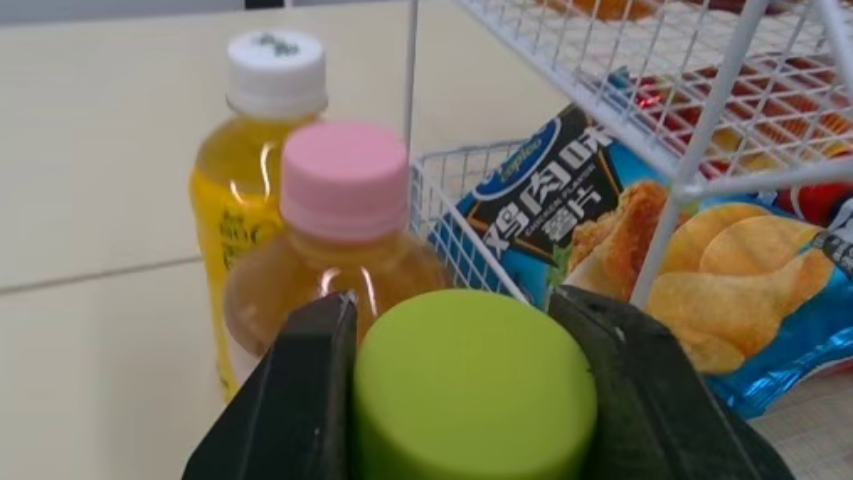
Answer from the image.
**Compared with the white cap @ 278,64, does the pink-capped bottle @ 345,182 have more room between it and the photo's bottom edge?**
no

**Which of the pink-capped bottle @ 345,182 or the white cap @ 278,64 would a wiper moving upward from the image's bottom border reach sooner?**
the pink-capped bottle

